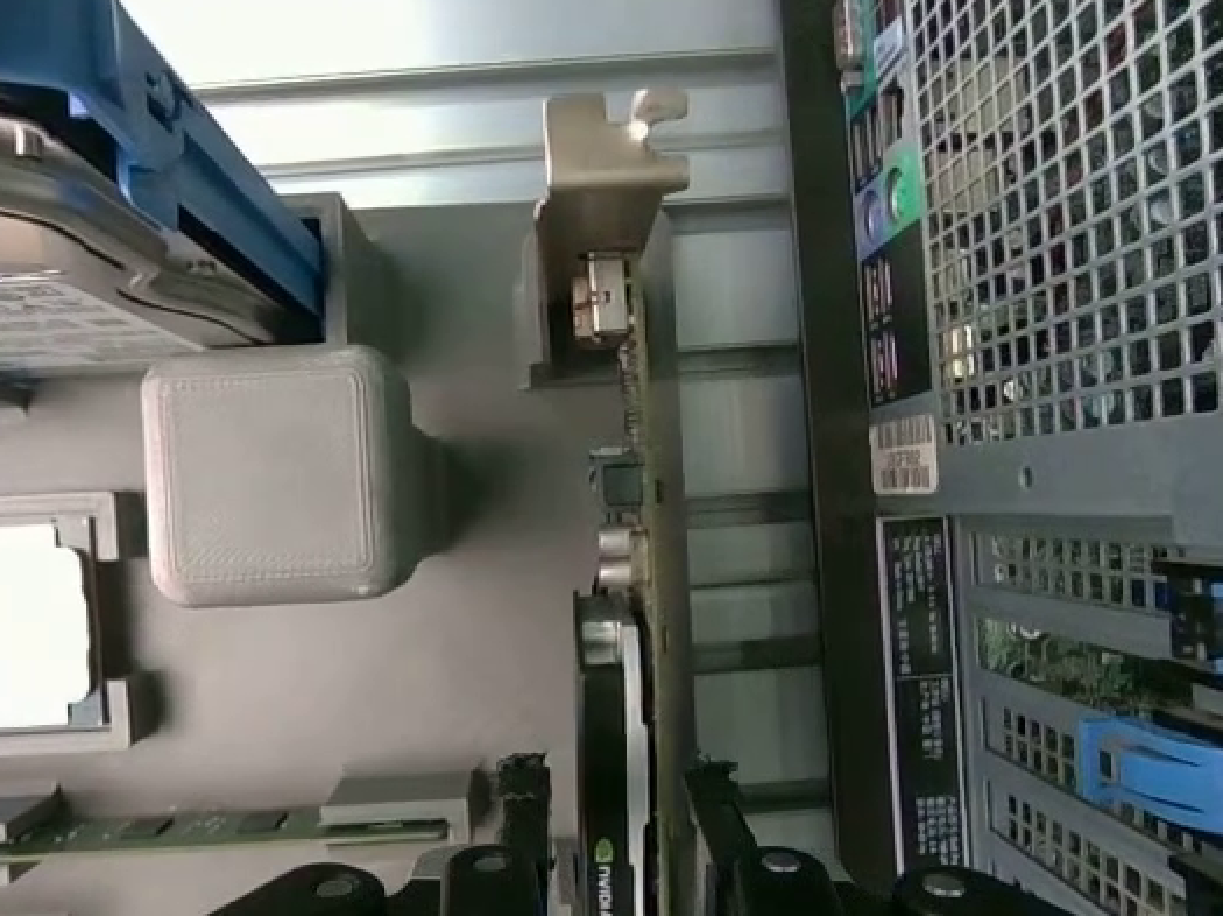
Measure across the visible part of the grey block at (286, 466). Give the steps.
Real span: about 2.9 cm
Opposite edges: (281, 347), (293, 603)
Span in the image = sqrt((293 - 281)^2 + (603 - 347)^2) = 256 px
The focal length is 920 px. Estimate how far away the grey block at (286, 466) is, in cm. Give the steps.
Depth = focal length * real span / span in the image = 920 * 2.9 / 256 = 10.4 cm
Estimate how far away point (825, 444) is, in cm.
23.2
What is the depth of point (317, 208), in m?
0.20
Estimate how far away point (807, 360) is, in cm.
23.1
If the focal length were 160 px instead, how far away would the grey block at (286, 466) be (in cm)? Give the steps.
Depth = focal length * real span / span in the image = 160 * 2.9 / 256 = 1.8 cm
